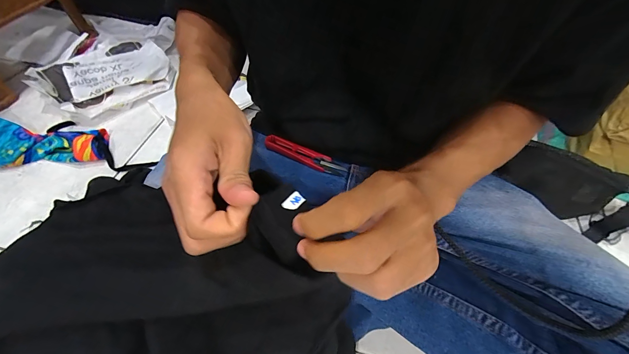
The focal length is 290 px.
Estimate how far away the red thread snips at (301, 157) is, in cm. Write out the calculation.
Edges: (265, 139), (346, 173)
Physical size ≈ 10.5 cm
Apparent size = √((346 - 265)² + (173 - 139)²) = 88 px
Depth = focal length · physical size / apparent size = 290 · 10.5 / 88 = 34.6 cm
